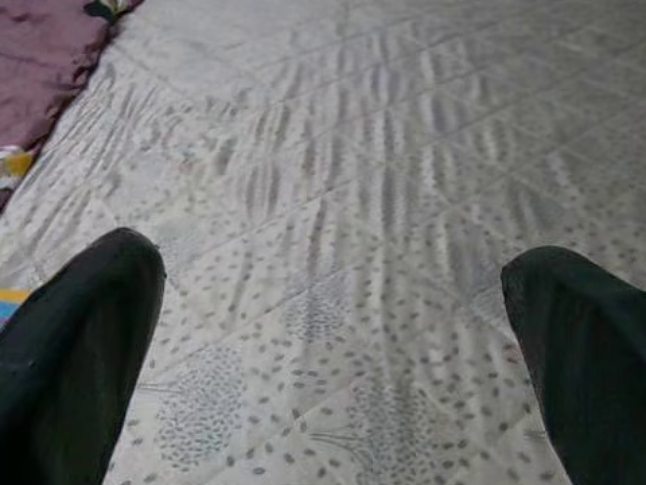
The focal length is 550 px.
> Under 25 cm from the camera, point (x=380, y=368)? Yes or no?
no
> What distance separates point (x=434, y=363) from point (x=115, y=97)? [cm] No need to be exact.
about 57 cm
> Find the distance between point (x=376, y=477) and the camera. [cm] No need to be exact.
about 39 cm
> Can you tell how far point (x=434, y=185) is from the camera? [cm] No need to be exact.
about 63 cm
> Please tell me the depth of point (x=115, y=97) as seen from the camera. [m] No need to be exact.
about 0.75 m
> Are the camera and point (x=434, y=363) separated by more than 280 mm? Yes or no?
yes
